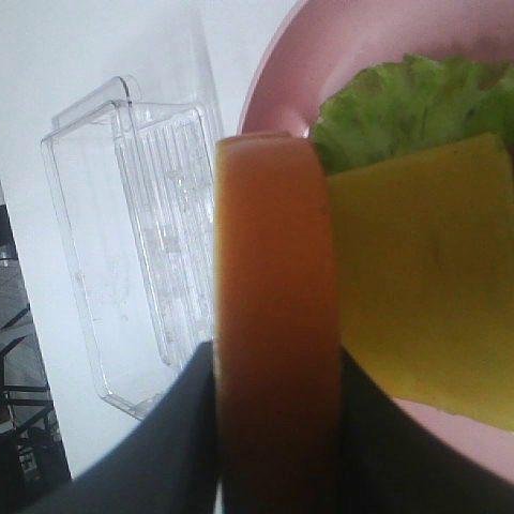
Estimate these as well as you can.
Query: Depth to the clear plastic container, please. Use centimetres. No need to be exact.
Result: 38
